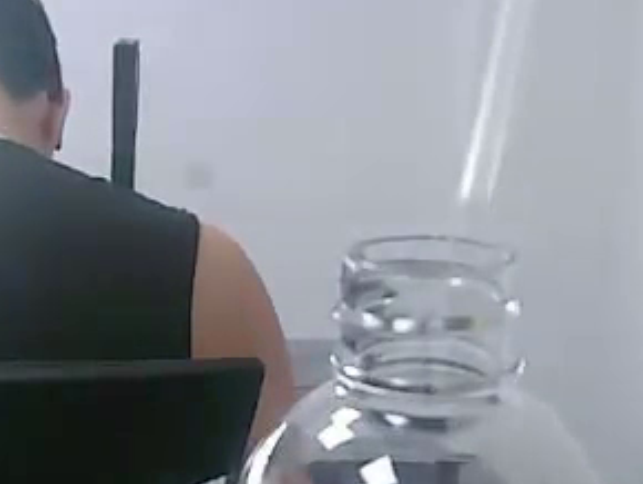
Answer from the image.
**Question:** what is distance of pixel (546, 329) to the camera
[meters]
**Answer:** Around 1.951m

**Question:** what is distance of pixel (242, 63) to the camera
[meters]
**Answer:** Around 2.078m

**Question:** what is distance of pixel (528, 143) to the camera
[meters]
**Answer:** Around 1.973m

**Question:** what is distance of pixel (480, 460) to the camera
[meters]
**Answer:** Around 0.107m

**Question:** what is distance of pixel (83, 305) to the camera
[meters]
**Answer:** Around 0.685m

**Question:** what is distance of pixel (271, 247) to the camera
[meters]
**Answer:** Around 2.094m

